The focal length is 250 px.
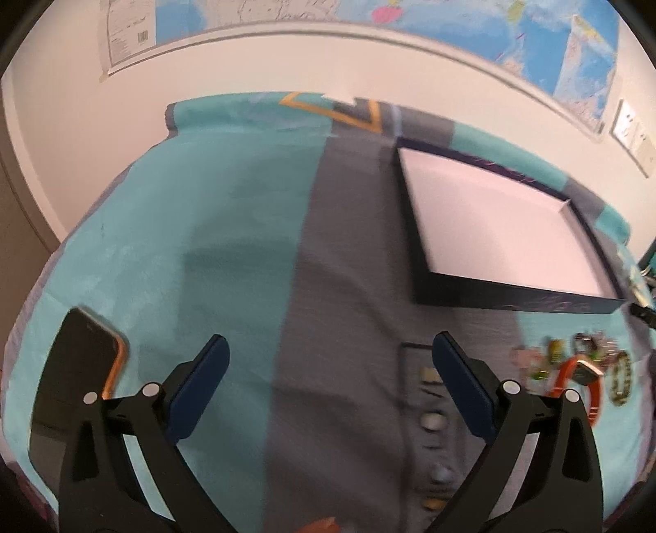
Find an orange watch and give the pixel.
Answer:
[578, 379]

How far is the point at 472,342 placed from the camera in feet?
0.444

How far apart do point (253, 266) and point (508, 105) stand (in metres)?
0.398

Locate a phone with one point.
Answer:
(81, 361)

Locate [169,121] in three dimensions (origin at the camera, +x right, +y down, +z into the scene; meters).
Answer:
(-0.258, -0.229, 0.296)

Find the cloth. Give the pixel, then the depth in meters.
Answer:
[204, 229], 0.172 meters

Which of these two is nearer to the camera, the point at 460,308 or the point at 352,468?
the point at 352,468

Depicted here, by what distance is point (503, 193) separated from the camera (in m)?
0.249

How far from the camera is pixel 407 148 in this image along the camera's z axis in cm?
24.5

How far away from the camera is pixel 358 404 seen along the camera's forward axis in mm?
110

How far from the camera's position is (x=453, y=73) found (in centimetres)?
23.5

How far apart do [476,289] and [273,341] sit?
0.117m

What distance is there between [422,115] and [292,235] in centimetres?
26.1

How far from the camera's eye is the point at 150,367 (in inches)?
4.16

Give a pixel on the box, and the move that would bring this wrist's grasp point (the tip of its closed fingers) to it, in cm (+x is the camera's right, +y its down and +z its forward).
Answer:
(491, 287), offset (9.5, -2.1, -0.5)

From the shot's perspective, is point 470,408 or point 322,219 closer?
point 470,408

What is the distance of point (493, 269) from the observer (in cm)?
17.3

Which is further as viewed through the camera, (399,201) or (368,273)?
(399,201)

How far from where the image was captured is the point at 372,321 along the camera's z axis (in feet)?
0.460

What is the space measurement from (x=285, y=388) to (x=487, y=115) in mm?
405

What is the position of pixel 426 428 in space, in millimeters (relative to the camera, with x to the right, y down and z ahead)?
(50, 85, 103)
